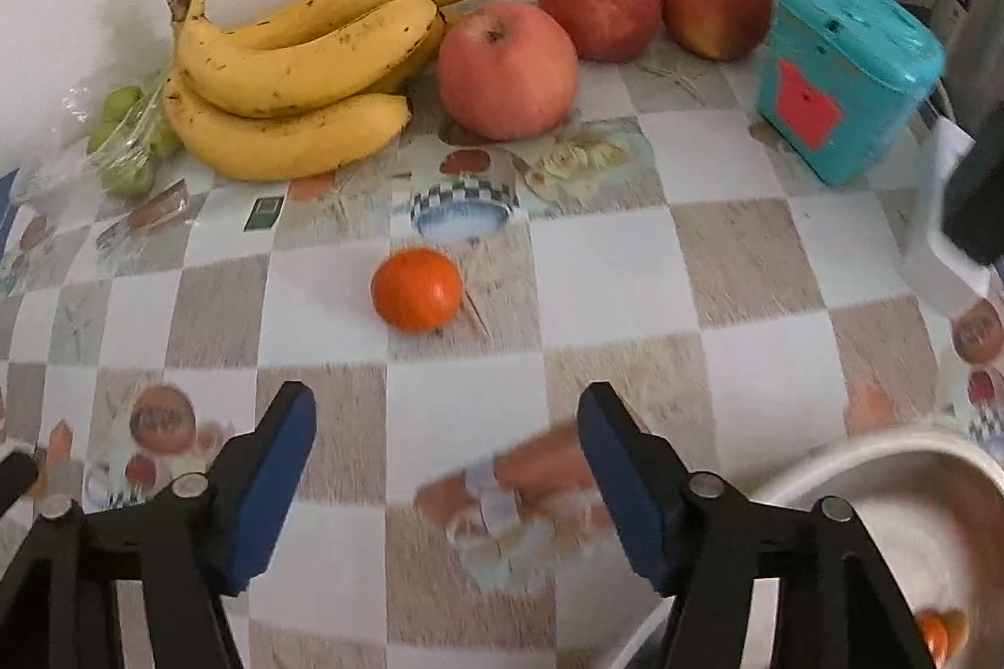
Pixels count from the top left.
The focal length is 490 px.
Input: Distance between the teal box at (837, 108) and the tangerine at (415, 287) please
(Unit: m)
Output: ~0.209 m
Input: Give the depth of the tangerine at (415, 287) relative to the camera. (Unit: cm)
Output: ~18.7 cm
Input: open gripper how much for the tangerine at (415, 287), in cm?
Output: ~3.7 cm
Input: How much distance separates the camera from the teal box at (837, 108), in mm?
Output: ~158 mm
